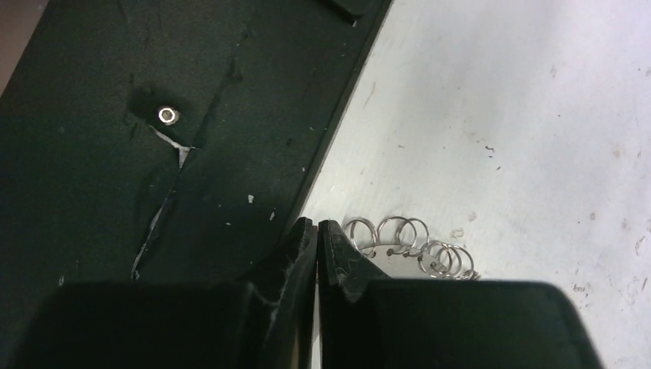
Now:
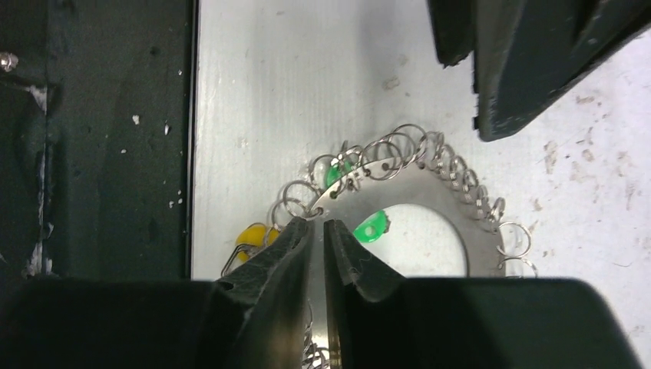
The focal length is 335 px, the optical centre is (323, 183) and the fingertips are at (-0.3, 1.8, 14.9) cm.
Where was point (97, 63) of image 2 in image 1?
[239, 138]
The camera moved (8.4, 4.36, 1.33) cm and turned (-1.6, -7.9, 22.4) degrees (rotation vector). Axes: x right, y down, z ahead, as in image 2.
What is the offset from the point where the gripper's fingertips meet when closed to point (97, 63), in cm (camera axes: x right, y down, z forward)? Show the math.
In image 1: (239, 138)
Lens distortion: small
With the camera's turn undone = (239, 138) rotated by (1.6, 7.9, -22.4) degrees = (273, 156)
Shift in x = 273 − 97 = 176 px
Pixels from centre = 273 − 323 = -50 px
Depth = (focal length × move right − pixels from centre × move ahead) ÷ shift = (335 × 8.4 − (-50) × 1.33) ÷ 176 = (2814 − (-66.5)) ÷ 176 = 2880.5 ÷ 176 = 16.4 cm
Right of the camera ≈ -11.3 cm
Down from the camera ≈ -6.0 cm
Offset = (right, down, depth) − fingertips = (-11.3, -6.0, 16.4) − (-0.3, 1.8, 14.9) = (-11.0, -7.8, 1.5) cm
Between the fingers? no
